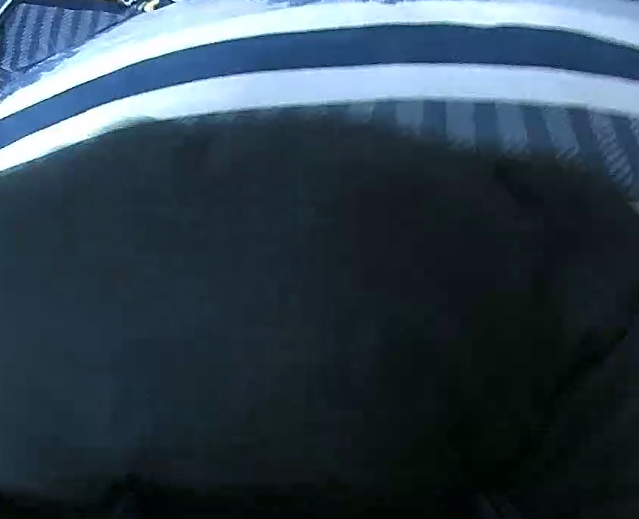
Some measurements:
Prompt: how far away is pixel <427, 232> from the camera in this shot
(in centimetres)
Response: about 11.4 centimetres

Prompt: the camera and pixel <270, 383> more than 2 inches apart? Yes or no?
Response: yes

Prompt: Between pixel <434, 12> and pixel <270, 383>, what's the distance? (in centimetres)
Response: about 47.0 centimetres

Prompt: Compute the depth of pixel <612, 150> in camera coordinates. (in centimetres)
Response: about 25.4 centimetres

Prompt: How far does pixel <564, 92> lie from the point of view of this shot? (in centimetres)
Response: about 30.5 centimetres

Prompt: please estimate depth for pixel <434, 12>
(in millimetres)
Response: about 436 millimetres

